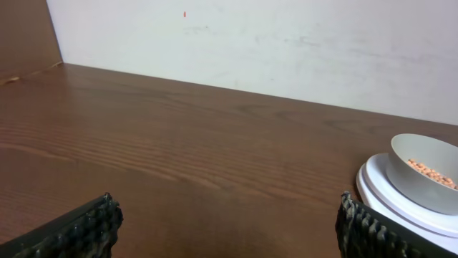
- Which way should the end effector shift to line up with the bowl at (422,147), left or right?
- Right.
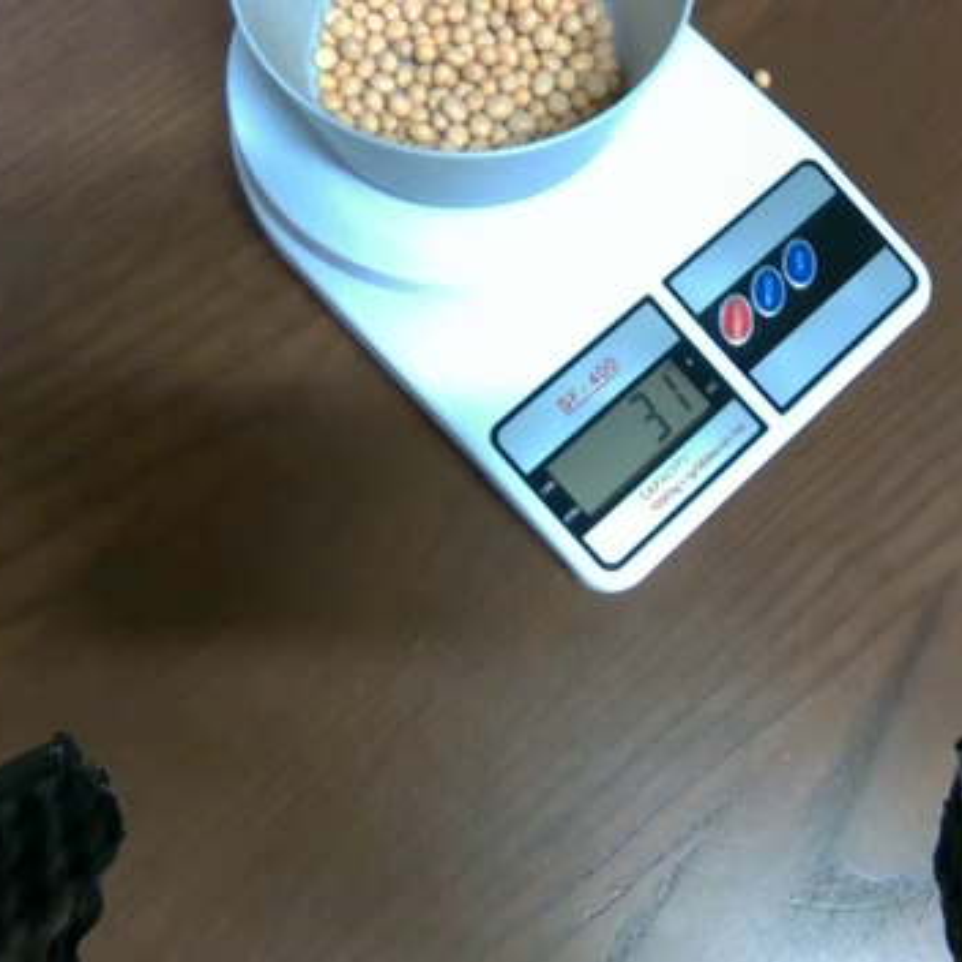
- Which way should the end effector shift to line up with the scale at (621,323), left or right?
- Right.
